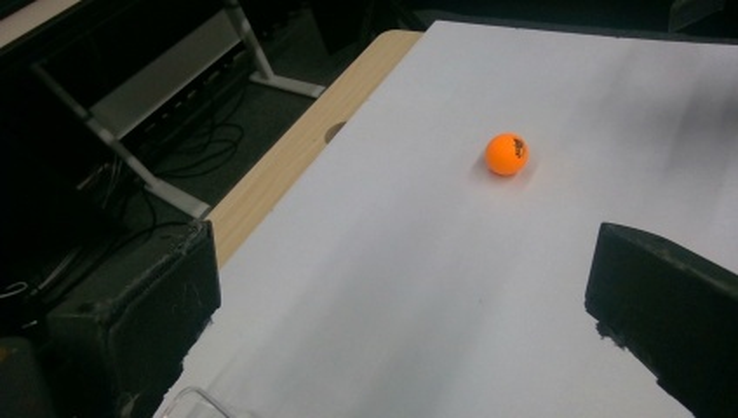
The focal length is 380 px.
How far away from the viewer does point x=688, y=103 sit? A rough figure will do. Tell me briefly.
It's 38 centimetres away.
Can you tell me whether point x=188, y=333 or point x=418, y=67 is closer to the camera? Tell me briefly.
Point x=188, y=333 is in front.
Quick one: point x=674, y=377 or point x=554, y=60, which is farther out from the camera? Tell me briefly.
Point x=554, y=60 is the farther one.
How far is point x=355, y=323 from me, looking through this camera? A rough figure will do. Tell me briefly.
Somewhere near 33 centimetres.
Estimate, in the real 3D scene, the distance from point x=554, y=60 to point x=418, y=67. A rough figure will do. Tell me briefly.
Somewhere around 17 centimetres.
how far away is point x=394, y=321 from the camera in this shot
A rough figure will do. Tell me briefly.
The camera is 32 centimetres from point x=394, y=321.
